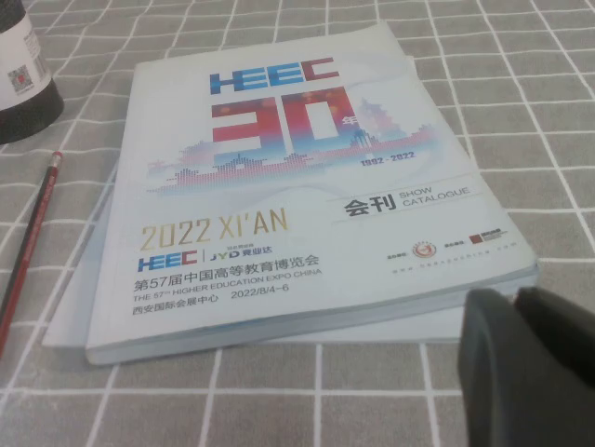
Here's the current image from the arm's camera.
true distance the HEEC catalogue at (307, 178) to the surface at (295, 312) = 10 centimeters.
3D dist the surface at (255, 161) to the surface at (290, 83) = 10 centimeters.
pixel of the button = Not visible.
